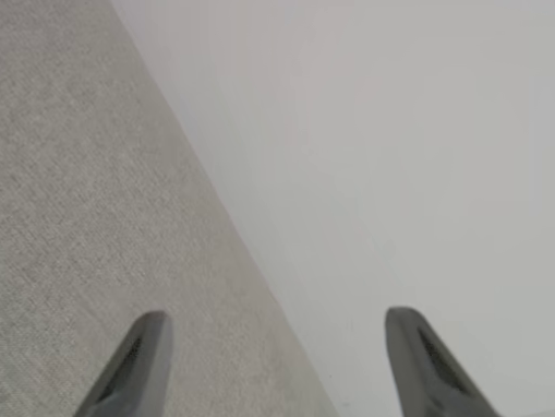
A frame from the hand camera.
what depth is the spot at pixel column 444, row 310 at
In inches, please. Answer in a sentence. The photo places the spot at pixel column 444, row 310 at a depth of 27.4 in.
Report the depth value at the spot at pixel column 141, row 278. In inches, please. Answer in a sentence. The spot at pixel column 141, row 278 sits 10.8 in from the camera.
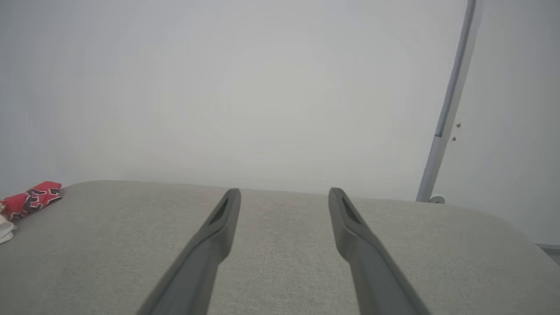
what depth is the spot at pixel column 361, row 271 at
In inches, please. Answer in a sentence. The photo places the spot at pixel column 361, row 271 at a depth of 2.7 in.
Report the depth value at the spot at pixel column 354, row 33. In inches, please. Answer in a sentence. The spot at pixel column 354, row 33 sits 19.2 in from the camera.
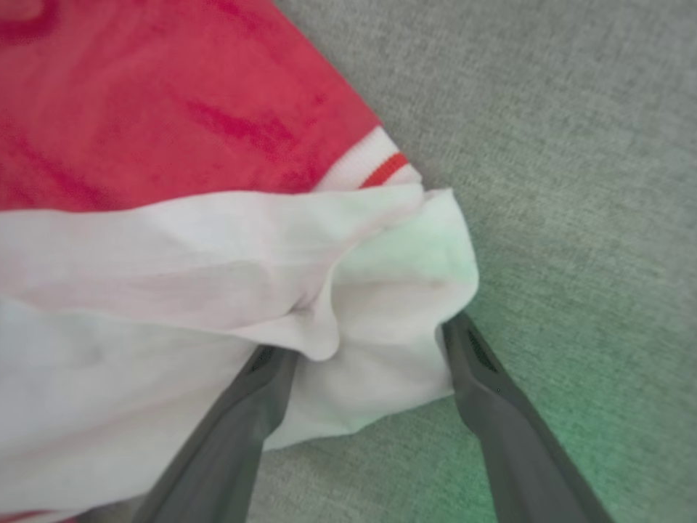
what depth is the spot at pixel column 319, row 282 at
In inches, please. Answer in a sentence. The photo places the spot at pixel column 319, row 282 at a depth of 3.5 in.
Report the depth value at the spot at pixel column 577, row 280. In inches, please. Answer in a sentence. The spot at pixel column 577, row 280 sits 3.4 in from the camera.
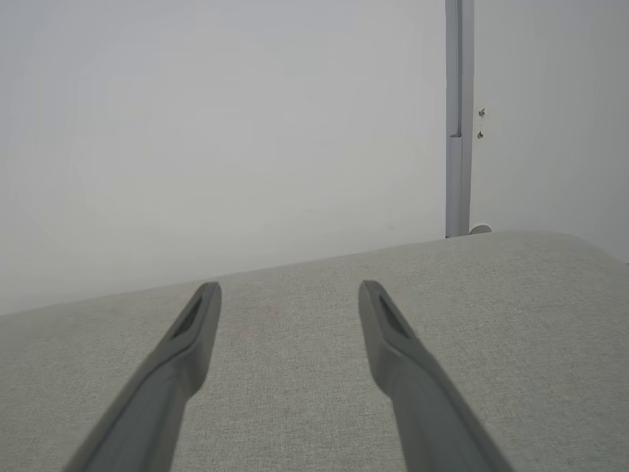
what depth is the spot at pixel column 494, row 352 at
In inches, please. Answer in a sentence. The photo places the spot at pixel column 494, row 352 at a depth of 12.0 in.
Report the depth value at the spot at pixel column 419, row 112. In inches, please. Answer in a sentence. The spot at pixel column 419, row 112 sits 22.6 in from the camera.
